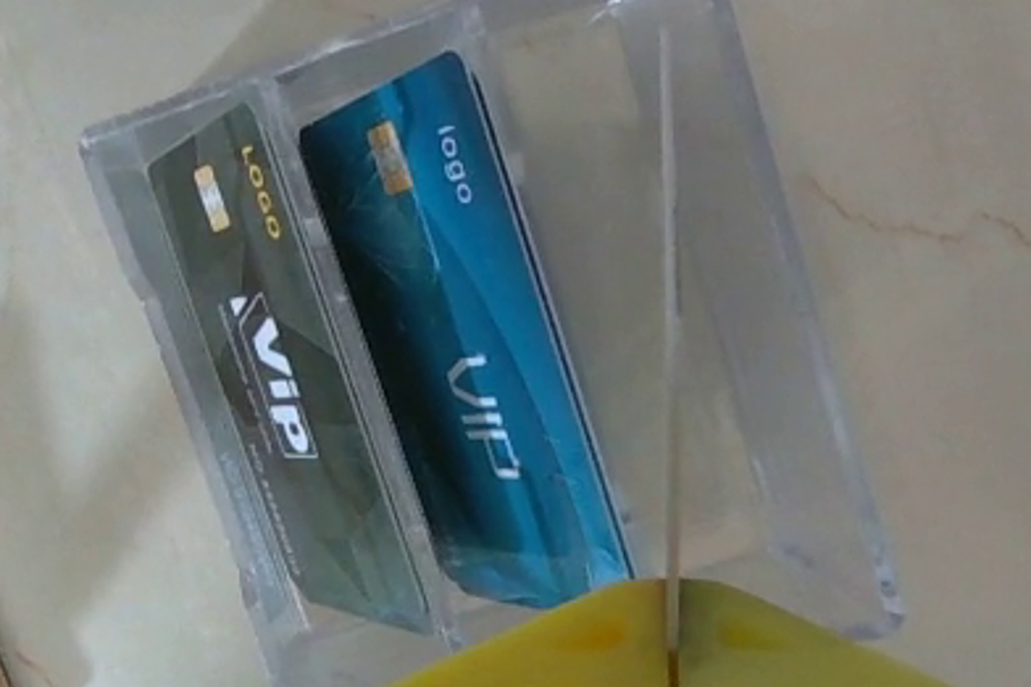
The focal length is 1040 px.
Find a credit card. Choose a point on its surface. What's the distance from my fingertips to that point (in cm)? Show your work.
Where the fingertips would meet: at (675, 636), depth ≈ 9.4 cm
Credit card: at (219, 185), depth ≈ 16.9 cm
Ahead = object depth − fingertip depth = 16.9 − 9.4 = 7.5 cm
Right of the fingertips ≈ -7.4 cm
Down from the fingertips ≈ -4.7 cm
Total distance = √(ahead² + right² + down²) = √(7.5² + (-7.4)² + (-4.7)²) = 11.5 cm
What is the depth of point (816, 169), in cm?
19.8
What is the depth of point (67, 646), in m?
0.213
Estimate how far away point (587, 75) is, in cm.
19.6
